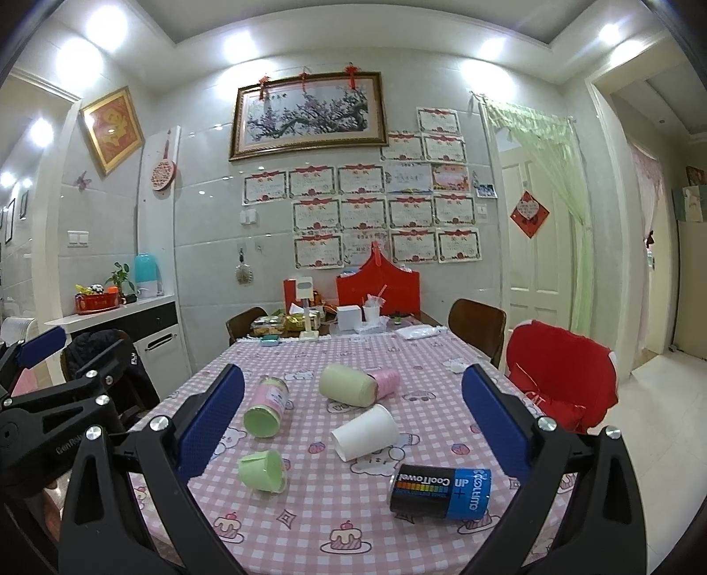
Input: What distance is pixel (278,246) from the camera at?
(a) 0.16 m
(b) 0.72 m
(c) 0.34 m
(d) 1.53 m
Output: d
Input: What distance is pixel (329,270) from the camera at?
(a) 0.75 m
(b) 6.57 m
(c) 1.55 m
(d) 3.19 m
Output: c
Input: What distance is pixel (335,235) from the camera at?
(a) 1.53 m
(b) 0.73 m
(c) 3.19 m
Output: a
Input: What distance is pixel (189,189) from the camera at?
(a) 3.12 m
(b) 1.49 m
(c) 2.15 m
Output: b
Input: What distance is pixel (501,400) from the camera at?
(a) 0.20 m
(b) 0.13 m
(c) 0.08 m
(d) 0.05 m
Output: c
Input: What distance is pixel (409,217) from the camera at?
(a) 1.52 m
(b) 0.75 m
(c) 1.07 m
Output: a
